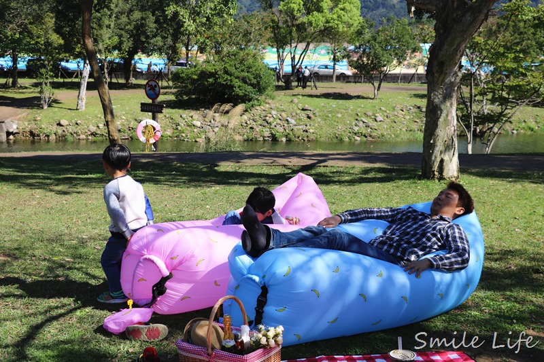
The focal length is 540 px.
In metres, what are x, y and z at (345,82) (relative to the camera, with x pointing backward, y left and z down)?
(-46.41, -6.31, -8.51)

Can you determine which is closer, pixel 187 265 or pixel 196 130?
pixel 187 265

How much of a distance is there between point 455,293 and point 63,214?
592 centimetres

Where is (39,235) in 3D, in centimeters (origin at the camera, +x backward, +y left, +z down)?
(-686, 297, 69)

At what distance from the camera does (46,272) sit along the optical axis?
5.45 m

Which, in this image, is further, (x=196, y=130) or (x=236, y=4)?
(x=236, y=4)

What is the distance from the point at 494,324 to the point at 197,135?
21.0 metres

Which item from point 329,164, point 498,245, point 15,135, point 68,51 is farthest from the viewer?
point 68,51

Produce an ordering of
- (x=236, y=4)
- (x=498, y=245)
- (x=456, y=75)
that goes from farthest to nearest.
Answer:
(x=236, y=4)
(x=456, y=75)
(x=498, y=245)

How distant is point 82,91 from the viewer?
84.4 ft

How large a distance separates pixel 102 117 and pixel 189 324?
23.1m

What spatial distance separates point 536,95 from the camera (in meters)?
18.6

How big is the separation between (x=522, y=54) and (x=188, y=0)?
20.6 m

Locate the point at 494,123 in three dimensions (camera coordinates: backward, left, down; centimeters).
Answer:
(-1908, -787, -205)

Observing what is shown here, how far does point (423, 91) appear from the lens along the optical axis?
3569 cm

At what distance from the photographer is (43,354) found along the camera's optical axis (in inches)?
144

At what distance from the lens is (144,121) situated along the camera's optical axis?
1645cm

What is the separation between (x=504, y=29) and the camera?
18.6 m

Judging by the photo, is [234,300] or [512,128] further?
[512,128]

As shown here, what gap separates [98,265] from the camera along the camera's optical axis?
18.7 feet

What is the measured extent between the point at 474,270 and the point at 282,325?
1.96m

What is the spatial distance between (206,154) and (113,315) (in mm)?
10783

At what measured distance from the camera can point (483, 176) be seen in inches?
445
